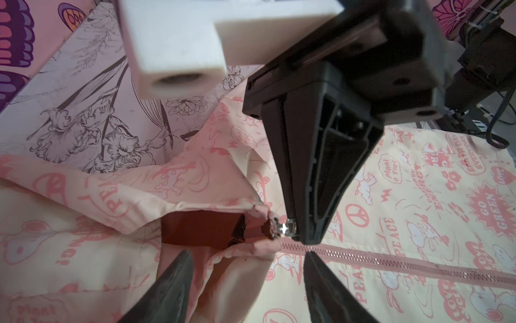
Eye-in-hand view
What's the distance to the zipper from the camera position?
21.0 cm
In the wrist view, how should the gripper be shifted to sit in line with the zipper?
right: 15.8 cm; down: 10.8 cm
